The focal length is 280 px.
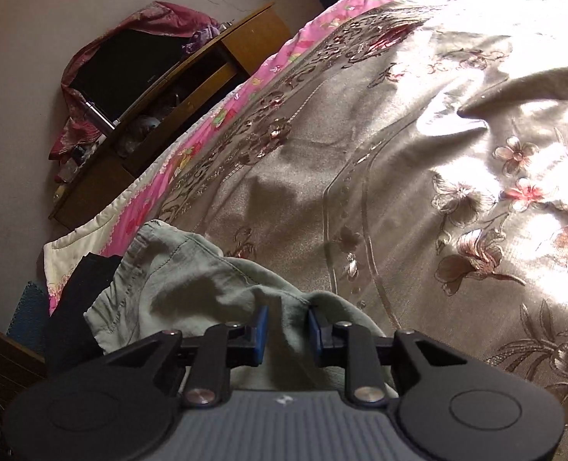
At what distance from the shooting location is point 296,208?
9.23 inches

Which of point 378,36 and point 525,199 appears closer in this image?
point 525,199

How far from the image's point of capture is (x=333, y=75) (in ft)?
1.297

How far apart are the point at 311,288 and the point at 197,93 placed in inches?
43.23

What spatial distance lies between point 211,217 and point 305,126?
156mm

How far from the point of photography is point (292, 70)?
0.529 m

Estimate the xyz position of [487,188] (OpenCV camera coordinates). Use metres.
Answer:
(0.144, -0.032, 0.164)

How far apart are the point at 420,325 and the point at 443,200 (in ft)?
0.299

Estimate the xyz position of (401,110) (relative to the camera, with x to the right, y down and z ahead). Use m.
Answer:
(0.116, -0.120, 0.251)

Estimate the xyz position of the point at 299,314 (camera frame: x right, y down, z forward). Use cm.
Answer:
(0.8, 4.2, 14.0)

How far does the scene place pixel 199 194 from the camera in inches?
14.98

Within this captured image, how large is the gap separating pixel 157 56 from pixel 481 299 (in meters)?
1.579

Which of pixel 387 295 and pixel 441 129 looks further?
pixel 441 129

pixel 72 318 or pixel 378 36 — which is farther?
pixel 378 36

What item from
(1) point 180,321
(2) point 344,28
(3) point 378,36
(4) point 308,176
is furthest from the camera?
(2) point 344,28

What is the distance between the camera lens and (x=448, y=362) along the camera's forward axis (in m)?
0.066

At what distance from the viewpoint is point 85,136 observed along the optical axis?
102.0 centimetres

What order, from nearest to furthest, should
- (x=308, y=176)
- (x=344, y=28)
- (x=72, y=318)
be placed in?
1. (x=308, y=176)
2. (x=72, y=318)
3. (x=344, y=28)

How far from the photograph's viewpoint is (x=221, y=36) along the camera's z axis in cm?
99.9

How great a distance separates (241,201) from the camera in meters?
0.290

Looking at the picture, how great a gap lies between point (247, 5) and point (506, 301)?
6.831 feet

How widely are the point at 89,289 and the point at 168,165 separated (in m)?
0.321

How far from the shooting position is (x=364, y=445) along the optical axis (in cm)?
4.0
